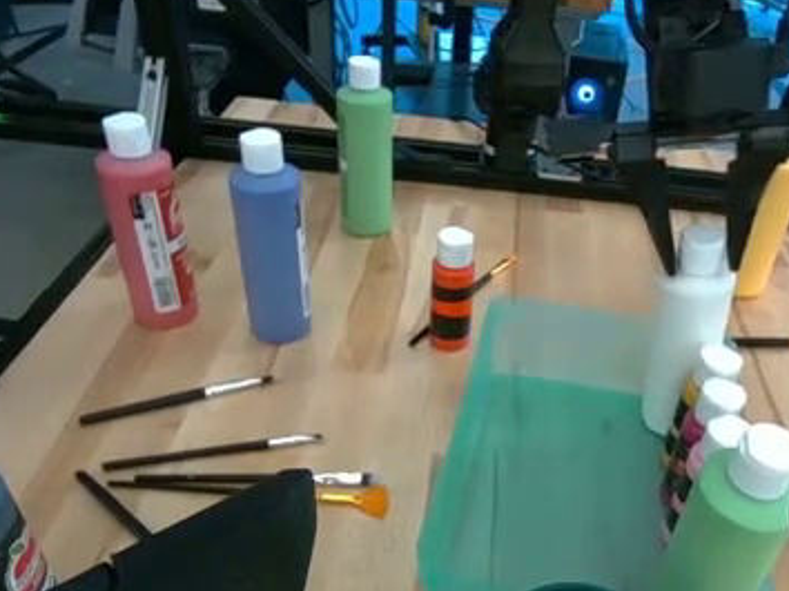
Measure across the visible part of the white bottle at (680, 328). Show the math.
True size: about 4.5 cm
Edge pixels: (654, 324), (722, 335)
Size in pixels = sqrt((722 - 654)^2 + (335 - 324)^2) = 69 px
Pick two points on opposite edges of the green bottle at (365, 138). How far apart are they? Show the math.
True size: about 16.3 cm
Edge pixels: (365, 56), (365, 235)
Size in pixels = 235 - 56 = 179 px
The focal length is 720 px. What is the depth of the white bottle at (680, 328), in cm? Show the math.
Depth = focal length * true size / size in pixels = 720 * 4.5 / 69 = 47.0 cm
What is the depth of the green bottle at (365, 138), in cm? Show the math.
Depth = focal length * true size / size in pixels = 720 * 16.3 / 179 = 65.6 cm
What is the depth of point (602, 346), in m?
0.56
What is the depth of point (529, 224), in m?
0.77
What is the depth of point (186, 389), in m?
0.53
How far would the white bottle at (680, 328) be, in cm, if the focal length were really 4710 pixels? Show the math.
Depth = focal length * true size / size in pixels = 4710 * 4.5 / 69 = 307.2 cm
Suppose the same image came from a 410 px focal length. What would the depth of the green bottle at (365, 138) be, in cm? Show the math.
Depth = focal length * true size / size in pixels = 410 * 16.3 / 179 = 37.3 cm
